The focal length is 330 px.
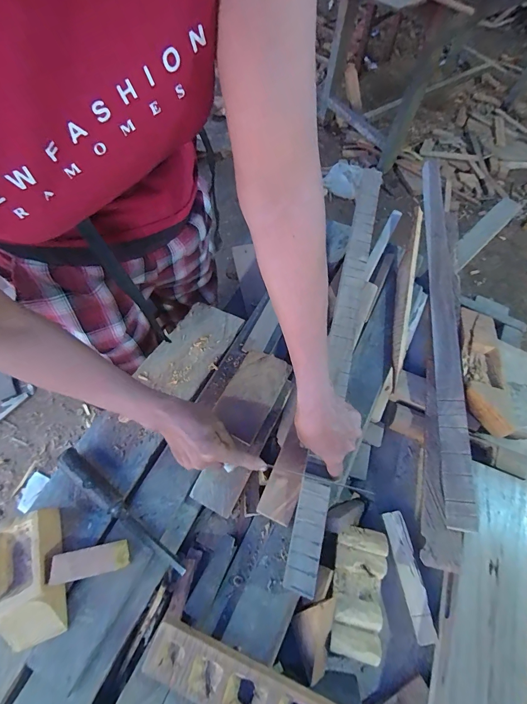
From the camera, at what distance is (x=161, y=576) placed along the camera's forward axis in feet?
1.479

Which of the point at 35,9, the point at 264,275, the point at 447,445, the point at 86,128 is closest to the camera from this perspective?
the point at 35,9

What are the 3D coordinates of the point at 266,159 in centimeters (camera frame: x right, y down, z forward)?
(0.2, -15.2, 25.8)

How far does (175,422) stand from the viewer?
413 mm

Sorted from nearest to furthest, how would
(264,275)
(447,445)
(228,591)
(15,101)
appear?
(15,101) → (264,275) → (228,591) → (447,445)

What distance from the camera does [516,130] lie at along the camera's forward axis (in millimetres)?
2080

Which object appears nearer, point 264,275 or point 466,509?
point 264,275

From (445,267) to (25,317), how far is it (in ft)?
2.361

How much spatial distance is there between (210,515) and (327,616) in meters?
0.206

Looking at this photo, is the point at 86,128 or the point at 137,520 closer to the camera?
the point at 86,128

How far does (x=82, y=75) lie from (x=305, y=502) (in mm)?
474

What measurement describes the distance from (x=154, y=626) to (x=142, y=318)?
487mm

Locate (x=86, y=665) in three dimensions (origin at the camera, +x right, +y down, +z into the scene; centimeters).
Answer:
(-22.0, 38.8, 40.4)

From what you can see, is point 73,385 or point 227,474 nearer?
point 73,385

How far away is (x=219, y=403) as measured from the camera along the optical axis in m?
0.506

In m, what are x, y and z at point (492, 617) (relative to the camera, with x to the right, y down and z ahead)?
(0.307, 0.356, 0.438)

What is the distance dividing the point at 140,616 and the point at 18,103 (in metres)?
0.552

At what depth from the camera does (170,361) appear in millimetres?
580

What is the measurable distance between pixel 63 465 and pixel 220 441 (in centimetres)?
25.0

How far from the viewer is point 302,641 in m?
0.427

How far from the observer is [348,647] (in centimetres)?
42.0

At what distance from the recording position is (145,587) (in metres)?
0.442

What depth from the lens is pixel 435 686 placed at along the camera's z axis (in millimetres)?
418
